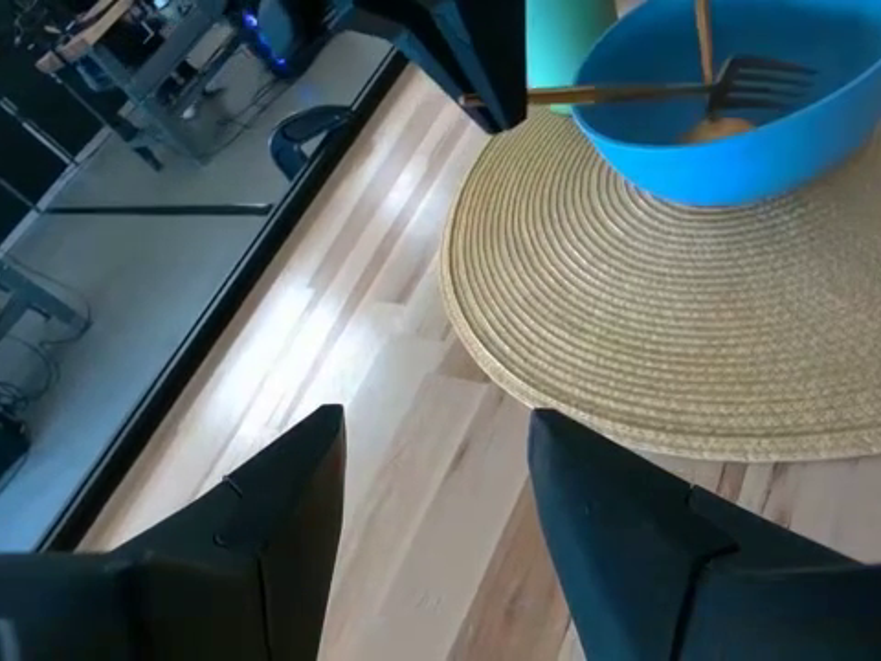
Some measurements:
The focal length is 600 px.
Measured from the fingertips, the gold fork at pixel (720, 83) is 11.9 inches away.
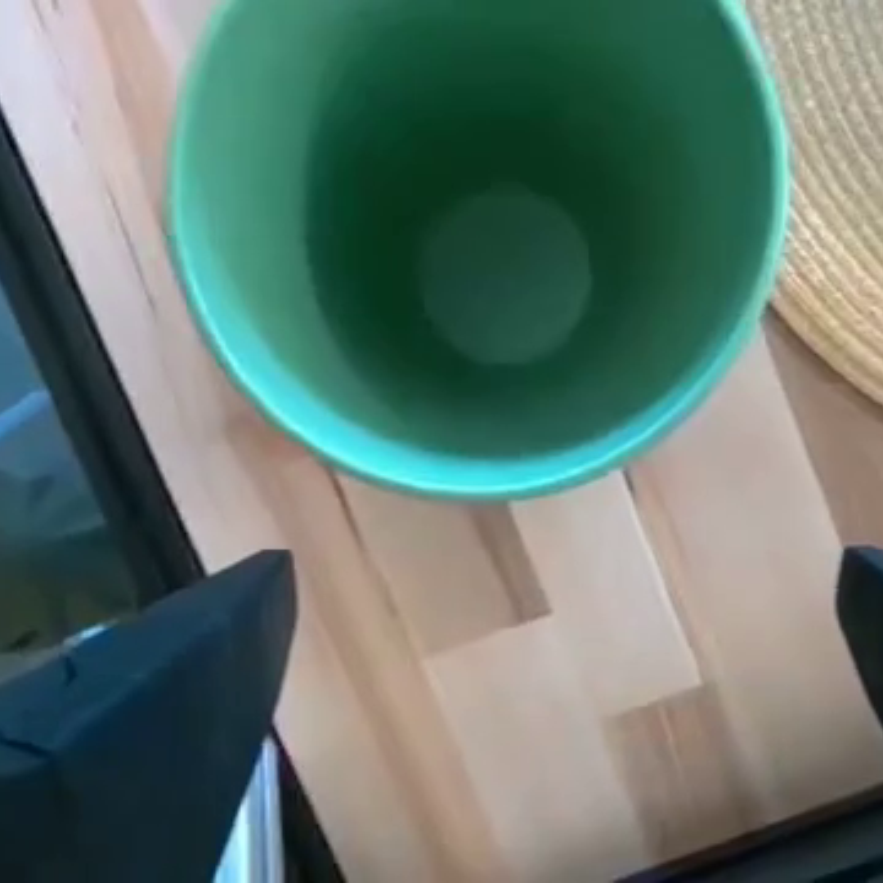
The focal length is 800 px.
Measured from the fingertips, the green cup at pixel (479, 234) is 5.8 inches away.
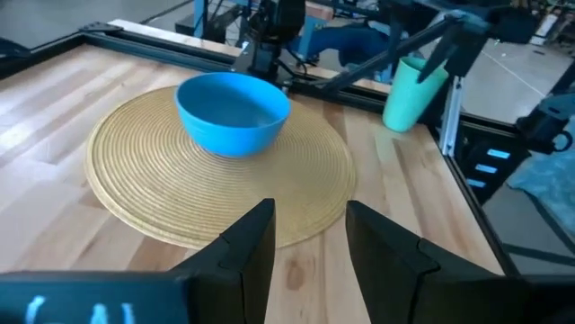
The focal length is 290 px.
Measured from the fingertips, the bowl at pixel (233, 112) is 14.4 inches away.
